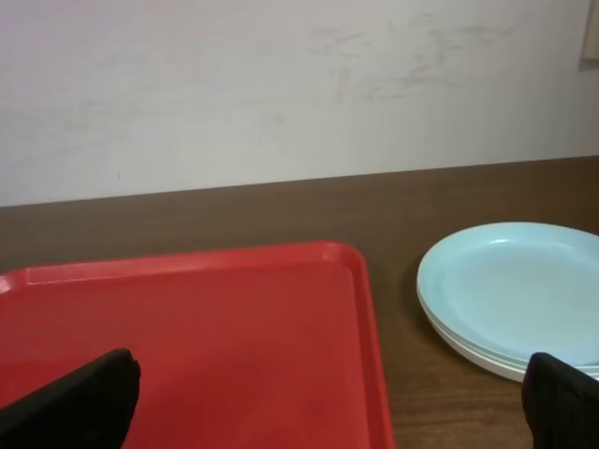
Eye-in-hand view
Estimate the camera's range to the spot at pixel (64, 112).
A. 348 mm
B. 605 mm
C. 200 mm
B
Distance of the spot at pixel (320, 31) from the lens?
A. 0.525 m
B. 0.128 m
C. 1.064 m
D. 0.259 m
A
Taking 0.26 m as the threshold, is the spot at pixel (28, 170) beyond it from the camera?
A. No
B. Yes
B
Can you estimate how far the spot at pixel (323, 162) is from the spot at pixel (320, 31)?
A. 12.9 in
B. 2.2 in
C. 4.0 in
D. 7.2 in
D
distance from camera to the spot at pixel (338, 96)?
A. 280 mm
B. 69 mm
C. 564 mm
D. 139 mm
C
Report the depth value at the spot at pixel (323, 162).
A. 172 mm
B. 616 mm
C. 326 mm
B
